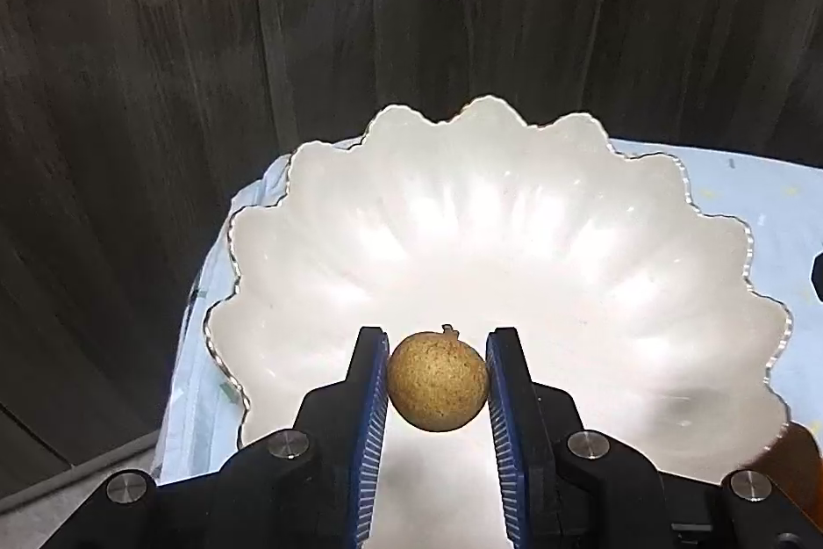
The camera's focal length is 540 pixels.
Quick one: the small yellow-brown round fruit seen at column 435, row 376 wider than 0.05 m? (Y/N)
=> N.
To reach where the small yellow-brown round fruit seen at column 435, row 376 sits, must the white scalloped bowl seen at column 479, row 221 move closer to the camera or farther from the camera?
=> Closer.
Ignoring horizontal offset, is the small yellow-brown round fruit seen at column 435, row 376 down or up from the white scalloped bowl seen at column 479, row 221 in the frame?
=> Down.
